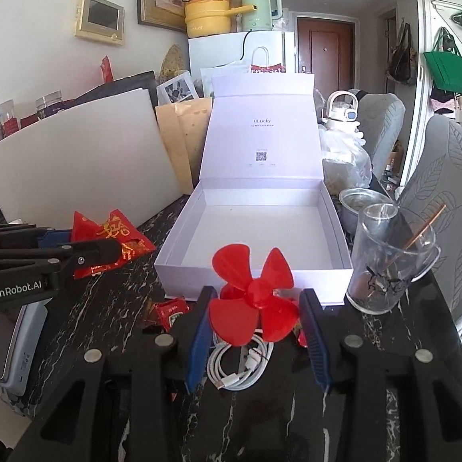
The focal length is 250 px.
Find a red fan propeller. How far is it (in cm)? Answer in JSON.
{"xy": [246, 297], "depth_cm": 10.9}
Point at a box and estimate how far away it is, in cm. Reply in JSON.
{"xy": [259, 194], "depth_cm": 44.6}
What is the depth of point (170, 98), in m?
0.677
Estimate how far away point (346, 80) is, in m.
3.328
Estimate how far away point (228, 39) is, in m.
0.897
